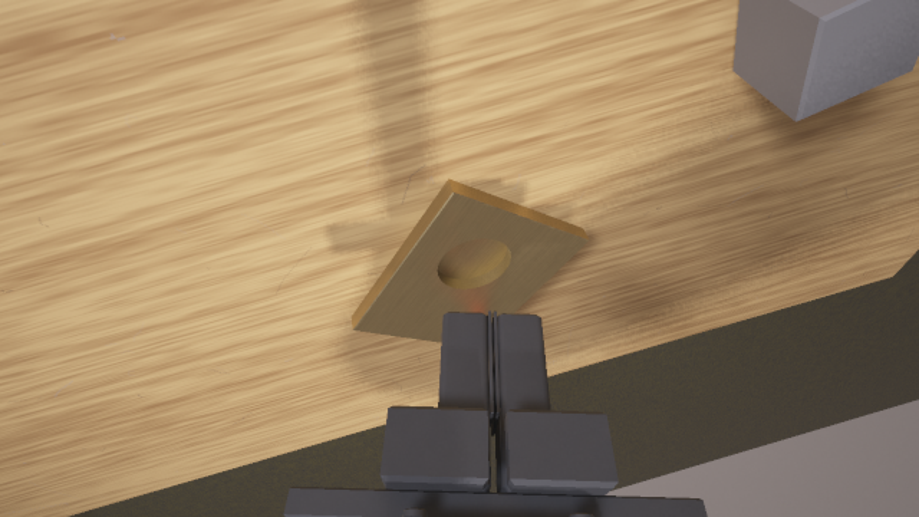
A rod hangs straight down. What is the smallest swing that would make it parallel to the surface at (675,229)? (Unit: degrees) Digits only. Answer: 90
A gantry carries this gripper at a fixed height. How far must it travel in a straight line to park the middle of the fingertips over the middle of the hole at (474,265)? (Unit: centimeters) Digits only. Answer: 5.7
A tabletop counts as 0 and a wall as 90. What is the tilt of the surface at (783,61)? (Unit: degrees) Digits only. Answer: 90
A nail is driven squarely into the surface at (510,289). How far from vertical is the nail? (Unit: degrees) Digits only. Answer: 0
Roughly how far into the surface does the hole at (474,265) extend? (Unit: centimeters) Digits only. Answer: 0.6
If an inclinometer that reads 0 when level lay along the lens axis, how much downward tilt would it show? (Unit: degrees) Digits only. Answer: 40
